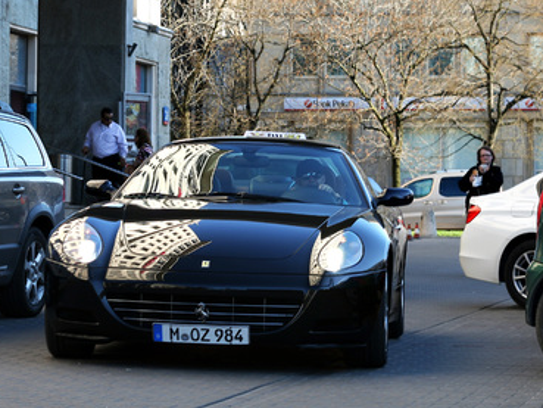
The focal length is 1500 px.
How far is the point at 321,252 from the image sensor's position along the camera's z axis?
30.1ft

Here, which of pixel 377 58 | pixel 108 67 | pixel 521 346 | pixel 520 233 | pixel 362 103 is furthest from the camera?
pixel 362 103

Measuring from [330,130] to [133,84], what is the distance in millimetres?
33241

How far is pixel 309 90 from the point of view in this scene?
67.6 meters

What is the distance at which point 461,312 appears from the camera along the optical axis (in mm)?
14602

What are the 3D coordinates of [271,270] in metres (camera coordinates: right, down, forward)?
(0.00, 0.40, 9.07)

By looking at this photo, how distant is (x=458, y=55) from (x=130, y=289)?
53.5 meters

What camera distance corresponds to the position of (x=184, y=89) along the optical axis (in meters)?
57.2

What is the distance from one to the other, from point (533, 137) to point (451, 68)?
7.09 metres

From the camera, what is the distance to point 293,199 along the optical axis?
10.2m

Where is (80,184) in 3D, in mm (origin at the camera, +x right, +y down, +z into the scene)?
(-3636, -364, 28369)

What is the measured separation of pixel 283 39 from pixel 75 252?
47095mm

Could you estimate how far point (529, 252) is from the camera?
1514 cm

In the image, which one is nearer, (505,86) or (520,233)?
(520,233)

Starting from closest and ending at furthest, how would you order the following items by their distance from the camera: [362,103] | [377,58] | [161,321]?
1. [161,321]
2. [377,58]
3. [362,103]

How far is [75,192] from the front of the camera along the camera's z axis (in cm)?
2869

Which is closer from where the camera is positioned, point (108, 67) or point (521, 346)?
point (521, 346)

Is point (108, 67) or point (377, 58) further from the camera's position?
point (377, 58)

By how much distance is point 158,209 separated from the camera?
9770mm

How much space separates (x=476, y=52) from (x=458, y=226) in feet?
80.1

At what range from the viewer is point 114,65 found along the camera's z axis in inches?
1124

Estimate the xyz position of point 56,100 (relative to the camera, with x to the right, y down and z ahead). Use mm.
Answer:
(-4148, -1989, 28830)

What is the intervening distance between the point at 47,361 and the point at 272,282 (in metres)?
1.62
